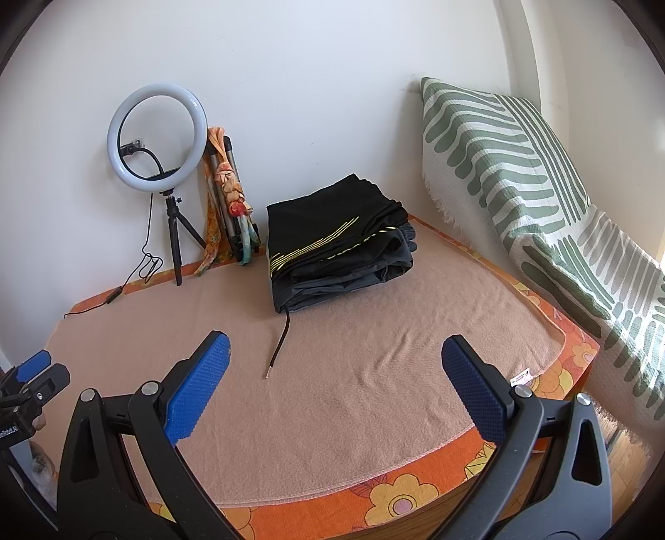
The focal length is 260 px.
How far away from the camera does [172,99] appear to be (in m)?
0.44

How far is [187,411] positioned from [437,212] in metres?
0.84

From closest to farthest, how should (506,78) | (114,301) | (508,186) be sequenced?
(508,186)
(114,301)
(506,78)

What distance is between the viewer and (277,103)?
1.777ft

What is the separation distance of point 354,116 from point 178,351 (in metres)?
0.69

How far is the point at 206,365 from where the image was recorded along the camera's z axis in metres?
0.08

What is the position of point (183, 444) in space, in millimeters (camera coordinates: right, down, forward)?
(-186, 220, 223)

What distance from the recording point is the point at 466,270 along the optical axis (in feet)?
1.53

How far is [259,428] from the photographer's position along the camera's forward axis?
252 mm

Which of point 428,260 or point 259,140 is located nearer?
point 428,260

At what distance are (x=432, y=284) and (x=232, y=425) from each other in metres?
0.40

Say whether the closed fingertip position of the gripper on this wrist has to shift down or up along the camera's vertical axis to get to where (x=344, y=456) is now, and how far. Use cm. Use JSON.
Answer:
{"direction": "down", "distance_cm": 16.2}

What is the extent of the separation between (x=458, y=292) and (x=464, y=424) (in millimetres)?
248

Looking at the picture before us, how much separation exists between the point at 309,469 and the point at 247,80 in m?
0.75

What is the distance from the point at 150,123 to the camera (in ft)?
1.47

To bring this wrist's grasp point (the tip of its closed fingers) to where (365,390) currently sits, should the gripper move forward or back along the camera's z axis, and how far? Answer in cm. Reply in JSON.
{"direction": "forward", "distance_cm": 15.8}

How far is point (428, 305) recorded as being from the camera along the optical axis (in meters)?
0.40

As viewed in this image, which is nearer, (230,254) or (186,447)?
(186,447)

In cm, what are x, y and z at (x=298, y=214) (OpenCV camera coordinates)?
(-7.8, -11.7, 56.5)

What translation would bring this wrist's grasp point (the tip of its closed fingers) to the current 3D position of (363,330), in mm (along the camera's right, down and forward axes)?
(44, 58, 248)

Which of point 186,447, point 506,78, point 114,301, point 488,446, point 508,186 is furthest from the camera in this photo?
point 506,78

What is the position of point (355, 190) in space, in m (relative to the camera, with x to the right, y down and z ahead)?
(0.047, -0.169, 0.550)

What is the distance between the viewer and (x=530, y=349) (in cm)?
27.5

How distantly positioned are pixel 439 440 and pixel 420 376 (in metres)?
0.09

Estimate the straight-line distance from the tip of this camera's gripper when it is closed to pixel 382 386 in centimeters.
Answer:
20.2

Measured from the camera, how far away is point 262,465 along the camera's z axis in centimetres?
20.9

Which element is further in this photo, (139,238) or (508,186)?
(139,238)
